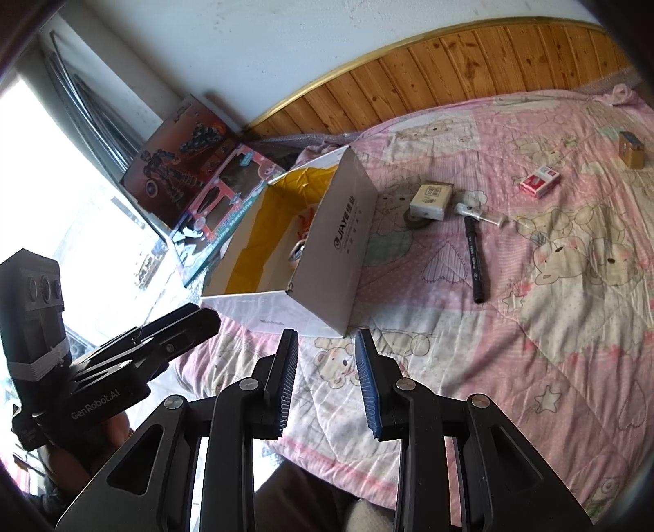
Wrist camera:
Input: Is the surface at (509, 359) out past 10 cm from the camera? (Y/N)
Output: Y
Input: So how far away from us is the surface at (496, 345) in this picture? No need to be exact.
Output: 21 cm
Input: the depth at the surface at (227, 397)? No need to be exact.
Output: 7 cm
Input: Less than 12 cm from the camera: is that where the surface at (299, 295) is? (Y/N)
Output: N
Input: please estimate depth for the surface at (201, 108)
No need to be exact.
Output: 73 cm
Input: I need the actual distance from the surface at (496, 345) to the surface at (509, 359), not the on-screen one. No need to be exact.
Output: 2 cm
